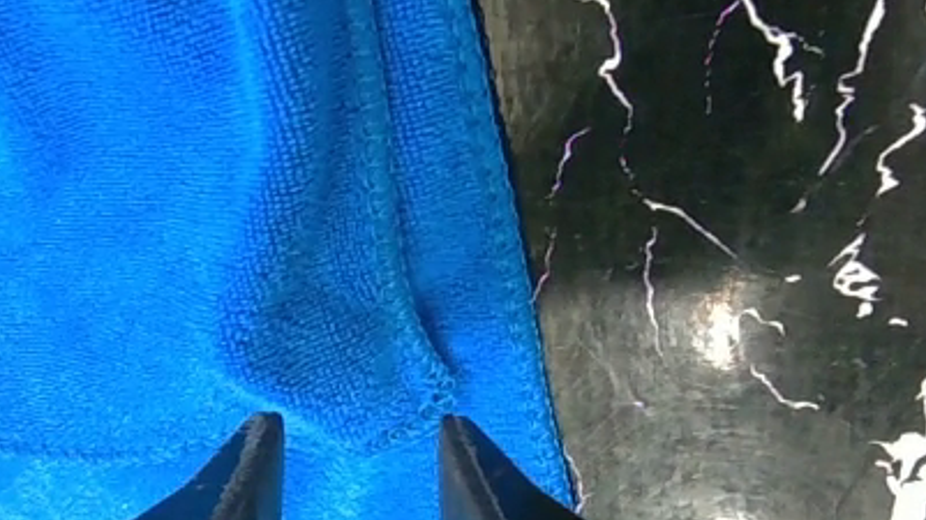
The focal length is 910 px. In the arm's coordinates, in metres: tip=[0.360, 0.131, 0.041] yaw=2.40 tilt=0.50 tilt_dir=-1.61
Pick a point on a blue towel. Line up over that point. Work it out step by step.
Blue towel: at (61, 130)
Where the gripper would land: (406, 359)
Error right in the image ≈ -0.070 m
Error up in the image ≈ 0.038 m
Image right, in the arm's axes = (cos(yaw), sin(yaw)) = (cos(2.40), sin(2.40)) = (-0.737, 0.675)
Image up, in the arm's axes = (-sin(yaw), cos(yaw)) = (-0.675, -0.737)
Move = error right × image right + error up × image up = -0.070 × (-0.737, 0.675) + 0.038 × (-0.675, -0.737) = (0.026, -0.075) m
New position = tip + move = (0.360, 0.131) + (0.026, -0.075) = (0.386, 0.056) m
Length of the move = √(0.026² + (-0.075)²) = 0.079 m
Lined up already (within 0.02 m)? 0.079 ≥ 0.02, so no
